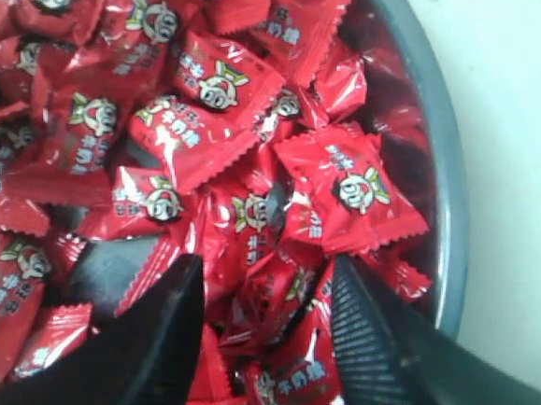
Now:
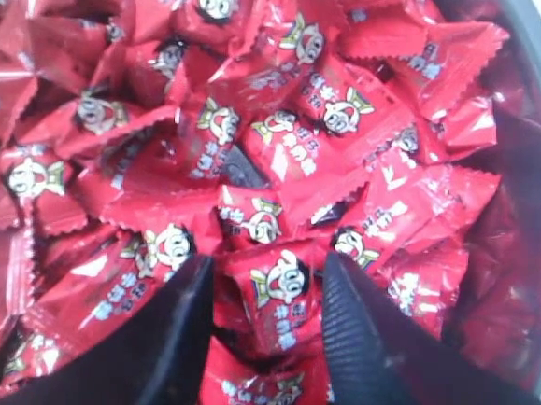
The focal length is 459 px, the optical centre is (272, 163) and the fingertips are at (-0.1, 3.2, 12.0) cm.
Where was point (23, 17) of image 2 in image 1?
out of view
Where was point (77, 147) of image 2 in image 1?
out of view
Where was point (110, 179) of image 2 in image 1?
out of view
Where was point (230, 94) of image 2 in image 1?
[96, 85]
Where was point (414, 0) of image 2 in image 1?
out of view
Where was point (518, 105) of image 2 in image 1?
[384, 63]
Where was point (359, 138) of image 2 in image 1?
[242, 110]
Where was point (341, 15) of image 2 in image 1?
out of view
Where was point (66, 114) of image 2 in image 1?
out of view
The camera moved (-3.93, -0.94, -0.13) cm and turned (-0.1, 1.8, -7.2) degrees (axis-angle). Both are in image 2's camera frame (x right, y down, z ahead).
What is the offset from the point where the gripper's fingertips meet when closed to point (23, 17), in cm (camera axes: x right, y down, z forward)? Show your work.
Match in image 1: out of view, so can't triangulate
Depth by eye: about 11.1 cm
Right of the camera = (x - centre x) * depth / focal length = (23 - 272) * 11.1 / 459 = -6.0 cm
Down from the camera = (y - centre y) * depth / focal length = (17 - 163) * 11.1 / 459 = -3.5 cm
From the fingertips = (right, down, depth) - fingertips = (-6.0, -3.5, 11.1) - (-0.1, 3.2, 12.0) = (-5.9, -6.7, -0.9) cm
Between the fingers? no
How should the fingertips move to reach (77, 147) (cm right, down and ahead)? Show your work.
Match in image 1: out of view, so can't triangulate
Depth by eye: about 11.3 cm
Right of the camera = (x - centre x) * depth / focal length = (77 - 272) * 11.3 / 459 = -4.8 cm
Down from the camera = (y - centre y) * depth / focal length = (147 - 163) * 11.3 / 459 = -0.4 cm
From the fingertips = (right, down, depth) - fingertips = (-4.8, -0.4, 11.3) - (-0.1, 3.2, 12.0) = (-4.7, -3.6, -0.7) cm
Between the fingers? no
